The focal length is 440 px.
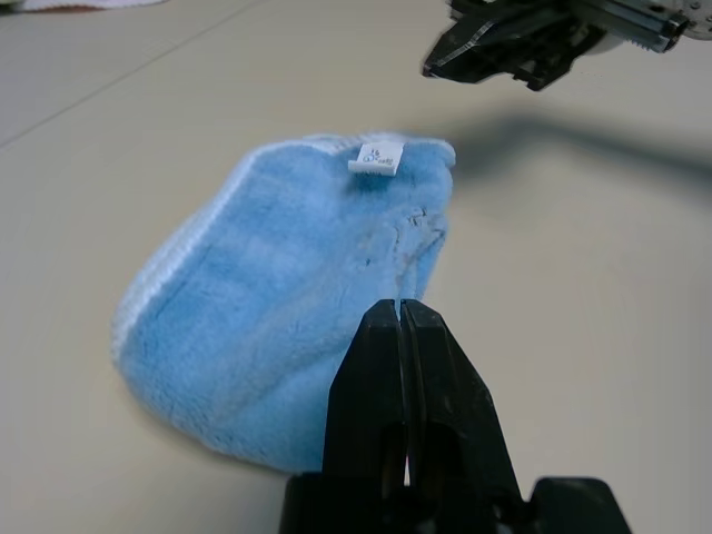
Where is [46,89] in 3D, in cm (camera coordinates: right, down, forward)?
(-26.4, -15.5, 37.2)

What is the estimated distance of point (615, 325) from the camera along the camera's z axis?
0.209 metres

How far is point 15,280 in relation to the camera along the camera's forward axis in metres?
0.224

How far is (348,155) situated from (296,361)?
140 millimetres

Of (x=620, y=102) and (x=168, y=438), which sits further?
(x=620, y=102)

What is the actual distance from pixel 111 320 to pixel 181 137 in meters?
0.163

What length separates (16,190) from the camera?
0.905 feet

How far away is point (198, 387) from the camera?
15.9 cm

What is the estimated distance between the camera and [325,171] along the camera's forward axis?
9.87 inches

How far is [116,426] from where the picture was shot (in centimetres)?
17.3

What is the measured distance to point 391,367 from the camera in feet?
0.292

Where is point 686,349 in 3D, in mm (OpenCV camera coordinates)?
(152, 36, 199)

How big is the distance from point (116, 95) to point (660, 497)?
0.437 m

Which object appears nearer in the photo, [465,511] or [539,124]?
[465,511]

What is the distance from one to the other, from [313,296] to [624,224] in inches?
7.79

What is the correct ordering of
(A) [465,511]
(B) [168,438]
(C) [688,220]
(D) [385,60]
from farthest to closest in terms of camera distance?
(D) [385,60] → (C) [688,220] → (B) [168,438] → (A) [465,511]

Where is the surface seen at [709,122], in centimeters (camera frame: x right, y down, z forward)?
(26.7, -11.1, 32.8)

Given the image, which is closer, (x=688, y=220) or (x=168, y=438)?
(x=168, y=438)

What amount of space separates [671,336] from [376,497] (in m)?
0.203

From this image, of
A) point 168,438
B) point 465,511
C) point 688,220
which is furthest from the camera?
point 688,220

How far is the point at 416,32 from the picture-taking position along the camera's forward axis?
45.7 centimetres

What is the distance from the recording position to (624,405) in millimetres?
182

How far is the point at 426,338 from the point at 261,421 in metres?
0.083
